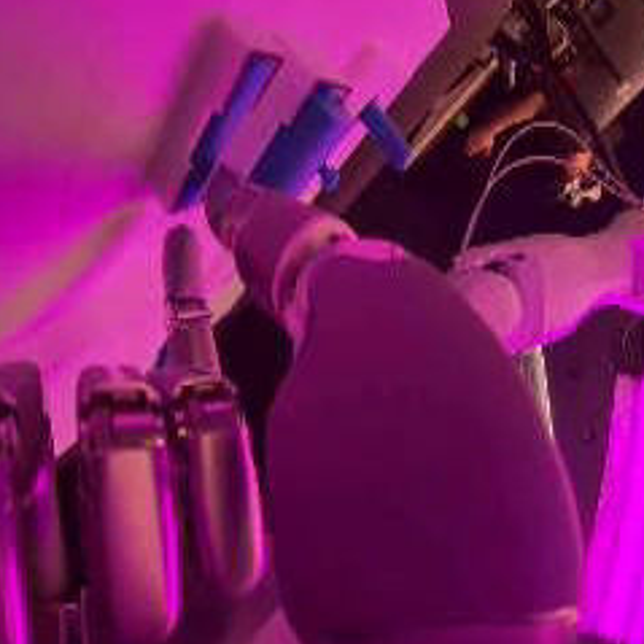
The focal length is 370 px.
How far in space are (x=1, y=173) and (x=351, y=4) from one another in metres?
0.134

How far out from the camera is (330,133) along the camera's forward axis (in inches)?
4.94

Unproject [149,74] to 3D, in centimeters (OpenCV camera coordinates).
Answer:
(-4.2, -5.2, 7.7)

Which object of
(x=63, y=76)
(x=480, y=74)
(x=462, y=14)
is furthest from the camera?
(x=480, y=74)

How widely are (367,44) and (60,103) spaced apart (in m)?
0.158

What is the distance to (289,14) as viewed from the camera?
0.105 metres

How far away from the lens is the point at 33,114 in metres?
0.056

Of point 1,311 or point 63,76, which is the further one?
point 1,311

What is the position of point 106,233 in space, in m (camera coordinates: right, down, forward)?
(-0.075, -0.026, 0.111)

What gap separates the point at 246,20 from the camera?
91 millimetres

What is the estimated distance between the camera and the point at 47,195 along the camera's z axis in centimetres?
7.5

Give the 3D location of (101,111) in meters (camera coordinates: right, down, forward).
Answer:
(-0.053, -0.042, 0.072)

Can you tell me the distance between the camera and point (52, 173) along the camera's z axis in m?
0.071

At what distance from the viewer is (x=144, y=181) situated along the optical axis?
110mm

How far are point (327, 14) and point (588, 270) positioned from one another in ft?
1.559

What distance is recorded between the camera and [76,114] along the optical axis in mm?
66

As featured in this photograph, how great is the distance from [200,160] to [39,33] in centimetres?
6.6

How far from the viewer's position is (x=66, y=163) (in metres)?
0.073

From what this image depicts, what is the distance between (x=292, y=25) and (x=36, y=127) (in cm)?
8.8

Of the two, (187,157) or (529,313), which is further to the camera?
(529,313)

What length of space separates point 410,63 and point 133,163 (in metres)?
0.250

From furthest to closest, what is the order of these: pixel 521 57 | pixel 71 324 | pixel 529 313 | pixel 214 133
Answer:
pixel 521 57, pixel 529 313, pixel 71 324, pixel 214 133

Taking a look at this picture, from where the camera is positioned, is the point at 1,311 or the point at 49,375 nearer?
the point at 1,311
